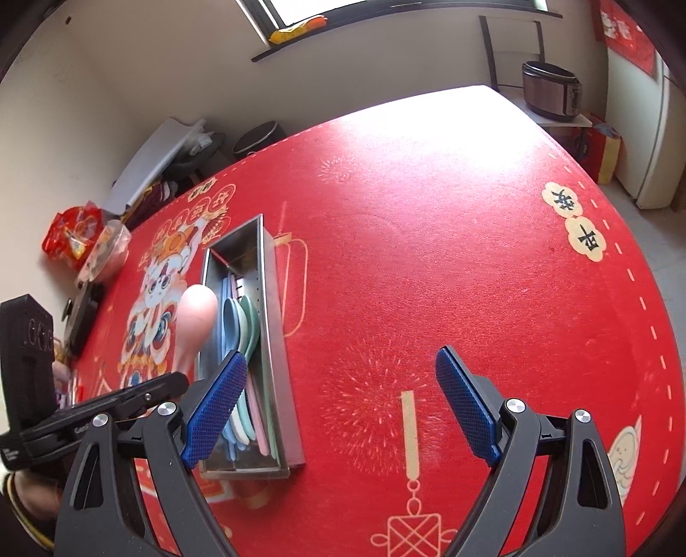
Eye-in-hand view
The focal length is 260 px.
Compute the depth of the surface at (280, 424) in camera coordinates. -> 17.0 centimetres.
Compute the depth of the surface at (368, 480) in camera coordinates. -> 16.0 centimetres.
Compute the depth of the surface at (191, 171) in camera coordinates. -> 96.8 centimetres.
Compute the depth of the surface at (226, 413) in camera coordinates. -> 9.2 centimetres.
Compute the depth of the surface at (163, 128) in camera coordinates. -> 94.1 centimetres.
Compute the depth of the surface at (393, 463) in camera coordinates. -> 16.1 centimetres.
